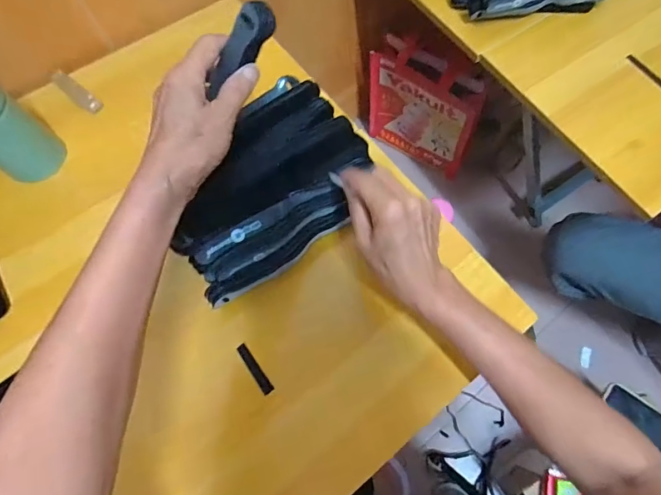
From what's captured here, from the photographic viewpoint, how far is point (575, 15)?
0.56 m

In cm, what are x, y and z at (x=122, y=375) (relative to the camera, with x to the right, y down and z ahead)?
(-11.1, 6.9, 25.2)

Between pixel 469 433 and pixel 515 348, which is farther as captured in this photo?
pixel 469 433

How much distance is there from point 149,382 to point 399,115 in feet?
2.56

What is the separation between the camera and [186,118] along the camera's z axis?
291 millimetres

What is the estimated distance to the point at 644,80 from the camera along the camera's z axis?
51.5 centimetres

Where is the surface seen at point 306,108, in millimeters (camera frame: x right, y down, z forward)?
(-22, -144, 438)

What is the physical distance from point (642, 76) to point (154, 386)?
26.90 inches

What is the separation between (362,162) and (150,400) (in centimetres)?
30.4

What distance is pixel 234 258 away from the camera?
43.7 cm

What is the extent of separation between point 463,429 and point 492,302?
0.51 meters

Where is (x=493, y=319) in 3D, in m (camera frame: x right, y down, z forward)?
(0.139, 0.060, 0.354)

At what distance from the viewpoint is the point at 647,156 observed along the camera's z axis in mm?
534

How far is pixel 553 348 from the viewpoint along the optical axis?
89.5cm

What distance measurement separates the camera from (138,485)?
0.41 metres

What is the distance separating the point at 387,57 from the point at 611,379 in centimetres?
81.7

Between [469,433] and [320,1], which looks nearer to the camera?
[320,1]

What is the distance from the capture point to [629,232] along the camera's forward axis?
25.26 inches

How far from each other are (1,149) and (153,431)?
1.075 ft

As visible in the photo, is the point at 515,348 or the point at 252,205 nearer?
the point at 515,348

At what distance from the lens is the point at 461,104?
2.684 feet

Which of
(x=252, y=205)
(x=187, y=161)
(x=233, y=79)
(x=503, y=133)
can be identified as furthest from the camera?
(x=503, y=133)

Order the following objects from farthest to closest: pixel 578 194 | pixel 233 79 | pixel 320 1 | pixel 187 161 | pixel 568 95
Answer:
pixel 578 194, pixel 320 1, pixel 568 95, pixel 233 79, pixel 187 161
